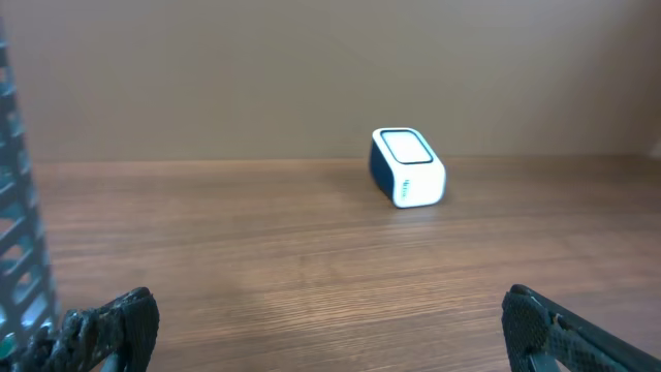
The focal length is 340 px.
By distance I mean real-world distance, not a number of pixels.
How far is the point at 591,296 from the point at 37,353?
0.48 metres

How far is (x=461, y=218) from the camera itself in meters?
0.50

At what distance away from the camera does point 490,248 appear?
44.3 centimetres

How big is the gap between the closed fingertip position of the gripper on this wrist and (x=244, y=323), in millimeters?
244

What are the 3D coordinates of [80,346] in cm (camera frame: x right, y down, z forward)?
(-5.0, 3.2, 6.6)

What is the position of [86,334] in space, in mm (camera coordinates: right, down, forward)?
(-51, 30, 68)

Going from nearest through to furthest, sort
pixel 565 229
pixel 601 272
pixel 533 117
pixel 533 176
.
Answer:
pixel 601 272 < pixel 565 229 < pixel 533 176 < pixel 533 117

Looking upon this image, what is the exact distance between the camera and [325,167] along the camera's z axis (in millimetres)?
617

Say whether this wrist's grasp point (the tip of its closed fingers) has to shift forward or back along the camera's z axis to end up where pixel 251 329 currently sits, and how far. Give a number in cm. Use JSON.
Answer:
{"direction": "forward", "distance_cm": 20.7}

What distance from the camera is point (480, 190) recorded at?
590 mm

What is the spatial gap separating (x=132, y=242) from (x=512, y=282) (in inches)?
17.67

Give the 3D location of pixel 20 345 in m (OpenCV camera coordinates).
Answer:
(-0.186, 0.095, 0.199)

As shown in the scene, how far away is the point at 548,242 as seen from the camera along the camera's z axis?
46.8 cm

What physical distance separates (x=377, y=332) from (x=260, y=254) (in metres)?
0.16

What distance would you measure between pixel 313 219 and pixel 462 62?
0.42 meters

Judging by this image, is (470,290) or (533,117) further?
(533,117)

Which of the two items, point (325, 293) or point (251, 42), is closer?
point (325, 293)

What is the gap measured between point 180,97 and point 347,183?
12.20 inches

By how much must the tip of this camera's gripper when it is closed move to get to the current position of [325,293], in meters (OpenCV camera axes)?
(-0.005, 0.078, 0.253)

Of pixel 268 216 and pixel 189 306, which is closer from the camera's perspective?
pixel 189 306

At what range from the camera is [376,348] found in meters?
0.30

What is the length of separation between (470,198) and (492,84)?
26.1 centimetres

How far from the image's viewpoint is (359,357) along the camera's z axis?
11.33 inches

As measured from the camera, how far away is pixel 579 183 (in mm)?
656

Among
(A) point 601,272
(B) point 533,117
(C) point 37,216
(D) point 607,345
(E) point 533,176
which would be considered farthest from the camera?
(B) point 533,117

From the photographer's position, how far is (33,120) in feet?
1.69

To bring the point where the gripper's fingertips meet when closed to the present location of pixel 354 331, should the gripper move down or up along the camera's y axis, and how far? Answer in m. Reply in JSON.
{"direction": "down", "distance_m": 0.101}
